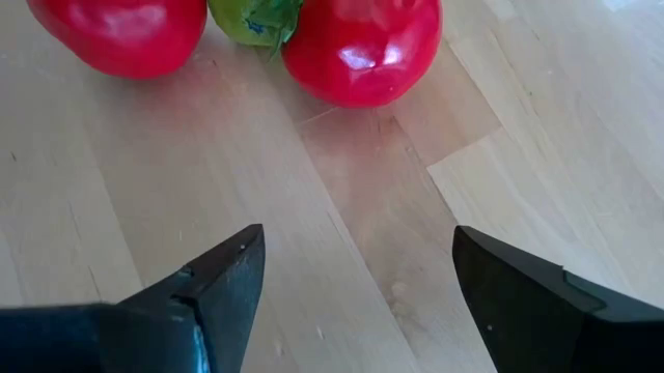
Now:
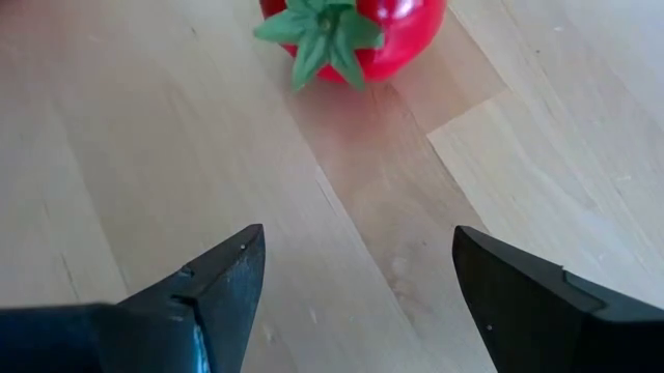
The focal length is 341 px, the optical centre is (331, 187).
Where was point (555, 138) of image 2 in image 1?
[544, 175]
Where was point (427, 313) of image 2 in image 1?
[422, 333]
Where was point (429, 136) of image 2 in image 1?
[428, 169]
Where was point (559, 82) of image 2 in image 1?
[549, 123]
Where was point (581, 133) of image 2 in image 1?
[567, 171]
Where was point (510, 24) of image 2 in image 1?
[507, 66]
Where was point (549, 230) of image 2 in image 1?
hidden
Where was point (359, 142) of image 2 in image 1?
[365, 172]
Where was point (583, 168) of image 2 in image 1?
[568, 204]
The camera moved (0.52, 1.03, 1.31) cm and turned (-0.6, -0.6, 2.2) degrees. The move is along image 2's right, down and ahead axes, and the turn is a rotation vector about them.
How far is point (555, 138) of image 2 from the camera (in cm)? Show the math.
In image 1: (544, 175)
Lens distortion: small
Corrected for the turn = (544, 175) rotated by (0.6, 0.6, -2.2) degrees = (548, 163)
Disparity in y = 163 - 138 = 25 px
Pixels from centre = 163 - 187 = -24 px
Depth = (focal length × move down - pixels from centre × move ahead) / disparity = (341 × 1.03 - (-24) × 1.31) / 25 = (351.23 - (-31.44)) / 25 = 382.67 / 25 = 15.3 cm
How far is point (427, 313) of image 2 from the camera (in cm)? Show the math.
In image 1: (422, 333)
Lens distortion: small
Corrected for the turn = (422, 333) rotated by (0.6, 0.6, -2.2) degrees = (431, 326)
Disparity in y = 326 - 313 = 13 px
Pixels from centre = 326 - 187 = 139 px
Depth = (focal length × move down - pixels from centre × move ahead) / disparity = (341 × 1.03 - 139 × 1.31) / 13 = (351.23 - 182.09) / 13 = 169.14 / 13 = 13.0 cm
